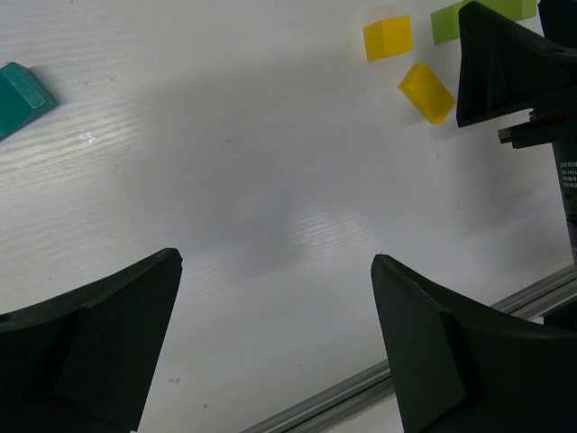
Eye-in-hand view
### If a photographer sorted just the green block at [24, 99] and the yellow block at [421, 86] into near and far layers, would the yellow block at [421, 86] go in the foreground or the background?
The background.

### Turn this picture through a full turn: is the yellow block at [421, 86] then on the left or right of it?
Right.

### If the green block at [24, 99] and the yellow block at [421, 86] swapped places, on which side of the green block at [24, 99] would the yellow block at [421, 86] then be in the image, left or right?
Left.

